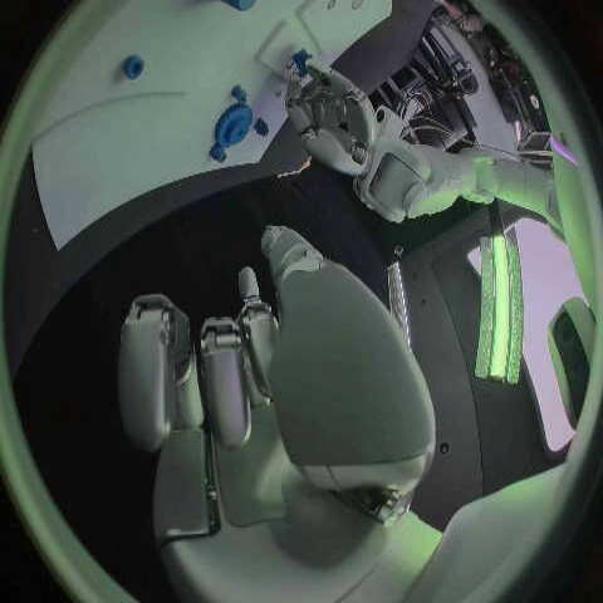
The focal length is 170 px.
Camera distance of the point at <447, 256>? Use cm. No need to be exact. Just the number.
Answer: 167
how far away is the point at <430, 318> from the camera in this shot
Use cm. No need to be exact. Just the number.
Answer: 152
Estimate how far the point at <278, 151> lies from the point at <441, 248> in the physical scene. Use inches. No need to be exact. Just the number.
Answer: 99
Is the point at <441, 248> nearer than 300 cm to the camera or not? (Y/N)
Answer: Y
